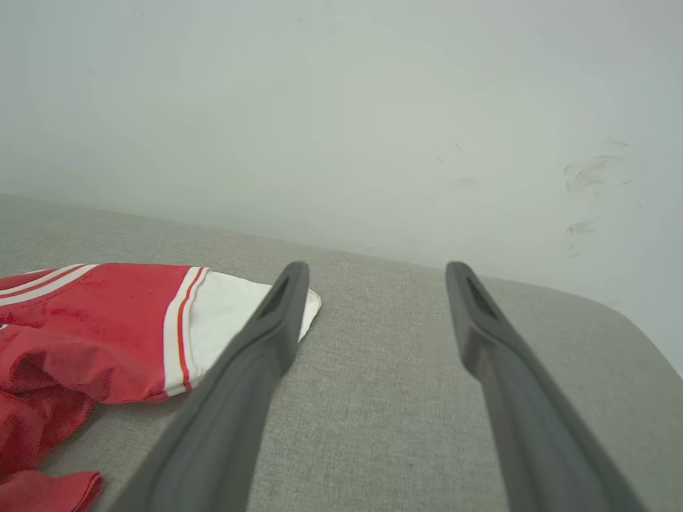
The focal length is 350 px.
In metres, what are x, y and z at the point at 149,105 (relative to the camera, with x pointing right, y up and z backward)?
(-0.325, 0.257, -0.612)

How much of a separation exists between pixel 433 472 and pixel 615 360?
9.42 inches

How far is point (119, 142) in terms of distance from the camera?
0.656 meters

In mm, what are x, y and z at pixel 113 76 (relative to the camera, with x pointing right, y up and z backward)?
(-382, 302, -602)

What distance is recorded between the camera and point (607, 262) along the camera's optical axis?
1.877ft

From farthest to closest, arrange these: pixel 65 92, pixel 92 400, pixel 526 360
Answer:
pixel 65 92 → pixel 92 400 → pixel 526 360

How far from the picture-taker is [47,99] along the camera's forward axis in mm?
647

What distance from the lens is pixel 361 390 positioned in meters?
0.258

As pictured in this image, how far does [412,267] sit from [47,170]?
2.468ft

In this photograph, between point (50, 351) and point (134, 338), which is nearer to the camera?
point (50, 351)

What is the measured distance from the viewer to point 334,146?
580mm

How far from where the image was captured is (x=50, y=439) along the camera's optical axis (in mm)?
205

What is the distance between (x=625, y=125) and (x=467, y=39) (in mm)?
271

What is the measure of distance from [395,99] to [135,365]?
479 mm

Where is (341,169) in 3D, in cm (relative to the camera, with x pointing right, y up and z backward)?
(0.0, 14.8, -59.5)

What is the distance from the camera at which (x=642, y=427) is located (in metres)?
0.249

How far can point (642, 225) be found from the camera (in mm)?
531

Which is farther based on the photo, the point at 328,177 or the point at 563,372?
the point at 328,177

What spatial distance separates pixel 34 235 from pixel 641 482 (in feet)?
2.040

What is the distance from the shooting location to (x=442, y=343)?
30.8cm

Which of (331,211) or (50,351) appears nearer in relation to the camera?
(50,351)

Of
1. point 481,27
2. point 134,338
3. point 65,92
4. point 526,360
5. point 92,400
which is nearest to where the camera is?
point 526,360

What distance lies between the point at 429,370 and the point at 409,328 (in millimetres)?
50
